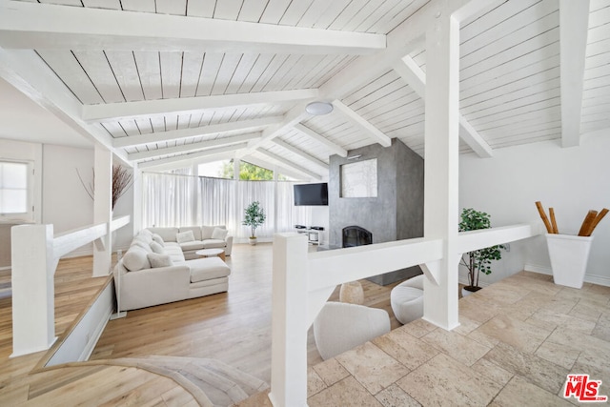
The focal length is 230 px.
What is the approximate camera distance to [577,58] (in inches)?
66.0

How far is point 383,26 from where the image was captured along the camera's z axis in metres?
1.77

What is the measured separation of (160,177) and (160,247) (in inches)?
114

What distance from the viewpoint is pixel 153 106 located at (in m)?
2.24

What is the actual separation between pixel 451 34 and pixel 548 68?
132 centimetres

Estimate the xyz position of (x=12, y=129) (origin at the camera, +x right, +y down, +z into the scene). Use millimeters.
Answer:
(-3969, -1010, 3082)

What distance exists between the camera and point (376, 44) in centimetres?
183

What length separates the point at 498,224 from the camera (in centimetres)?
335

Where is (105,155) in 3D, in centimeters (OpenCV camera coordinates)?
(-268, -64, 305)

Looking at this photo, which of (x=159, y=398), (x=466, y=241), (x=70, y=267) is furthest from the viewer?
(x=70, y=267)

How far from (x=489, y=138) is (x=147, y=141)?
488cm

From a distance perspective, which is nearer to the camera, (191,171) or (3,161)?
(3,161)

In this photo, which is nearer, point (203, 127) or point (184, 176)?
point (203, 127)

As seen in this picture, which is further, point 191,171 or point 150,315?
point 191,171

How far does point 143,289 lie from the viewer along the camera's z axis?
3023mm

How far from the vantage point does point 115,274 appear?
295 centimetres

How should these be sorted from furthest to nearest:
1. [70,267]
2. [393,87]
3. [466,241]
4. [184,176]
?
[184,176] > [70,267] > [393,87] > [466,241]

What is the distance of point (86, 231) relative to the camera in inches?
89.7

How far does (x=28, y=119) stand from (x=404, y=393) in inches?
179

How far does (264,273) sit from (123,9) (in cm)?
420

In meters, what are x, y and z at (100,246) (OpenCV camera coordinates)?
(-2.73, 0.57, 3.03)

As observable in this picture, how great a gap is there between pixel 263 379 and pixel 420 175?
13.5 feet

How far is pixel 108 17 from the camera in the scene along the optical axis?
1186 mm
